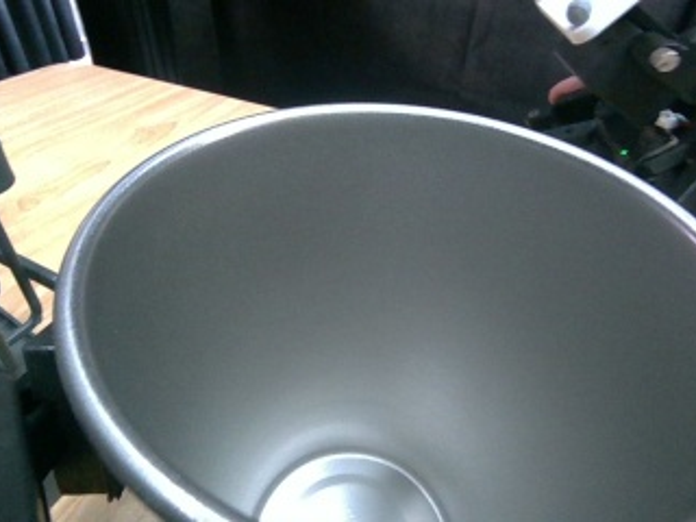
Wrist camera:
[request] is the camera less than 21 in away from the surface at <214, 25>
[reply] no
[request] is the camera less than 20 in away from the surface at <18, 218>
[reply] yes
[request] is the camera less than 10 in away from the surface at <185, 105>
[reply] no
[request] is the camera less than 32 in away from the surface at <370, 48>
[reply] no
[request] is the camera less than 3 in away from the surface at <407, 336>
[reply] no
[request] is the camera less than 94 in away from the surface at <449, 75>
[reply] yes
